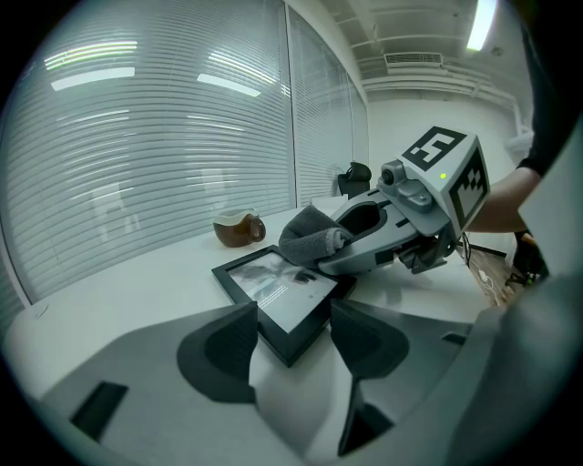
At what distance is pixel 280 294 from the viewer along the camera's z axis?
144 millimetres

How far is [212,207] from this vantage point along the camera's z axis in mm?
409

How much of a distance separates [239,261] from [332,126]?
1.12 meters

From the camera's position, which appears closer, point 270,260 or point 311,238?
point 311,238

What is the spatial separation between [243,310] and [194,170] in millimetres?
427

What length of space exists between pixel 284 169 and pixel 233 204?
0.30m

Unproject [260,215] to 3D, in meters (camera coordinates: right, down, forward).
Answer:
(-0.123, -0.072, 0.572)

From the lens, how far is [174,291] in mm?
150

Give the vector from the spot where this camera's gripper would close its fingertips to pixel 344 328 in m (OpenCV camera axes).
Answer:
(0.025, 0.004, -0.041)

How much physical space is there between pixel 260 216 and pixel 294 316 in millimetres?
502

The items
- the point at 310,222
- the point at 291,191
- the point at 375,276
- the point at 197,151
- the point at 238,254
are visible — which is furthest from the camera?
the point at 291,191

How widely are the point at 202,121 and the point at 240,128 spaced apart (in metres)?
0.14

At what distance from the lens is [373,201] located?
5.82 inches

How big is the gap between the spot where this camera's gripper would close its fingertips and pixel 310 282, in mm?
56

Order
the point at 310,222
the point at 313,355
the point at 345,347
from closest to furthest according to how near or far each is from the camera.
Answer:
the point at 345,347
the point at 313,355
the point at 310,222

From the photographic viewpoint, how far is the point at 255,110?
0.42 metres

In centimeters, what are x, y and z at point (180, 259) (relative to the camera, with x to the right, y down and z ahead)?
(-21.9, 5.6, 23.3)

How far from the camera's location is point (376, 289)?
15.5cm

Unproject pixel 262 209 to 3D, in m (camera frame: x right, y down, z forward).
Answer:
(-0.113, -0.096, 0.577)

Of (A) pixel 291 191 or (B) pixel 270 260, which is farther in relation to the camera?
(A) pixel 291 191

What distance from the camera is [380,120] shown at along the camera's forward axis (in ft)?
5.16

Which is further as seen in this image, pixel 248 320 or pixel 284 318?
pixel 284 318

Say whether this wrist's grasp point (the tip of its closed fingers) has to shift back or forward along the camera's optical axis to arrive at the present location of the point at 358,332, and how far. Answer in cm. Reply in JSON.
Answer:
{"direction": "back", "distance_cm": 5.4}

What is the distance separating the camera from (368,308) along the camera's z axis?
0.215 ft

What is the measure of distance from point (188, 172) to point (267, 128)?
0.36m

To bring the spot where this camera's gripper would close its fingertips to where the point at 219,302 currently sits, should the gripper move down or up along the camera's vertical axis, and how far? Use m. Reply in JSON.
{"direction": "down", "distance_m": 0.031}

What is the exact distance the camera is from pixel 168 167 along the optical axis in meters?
0.28
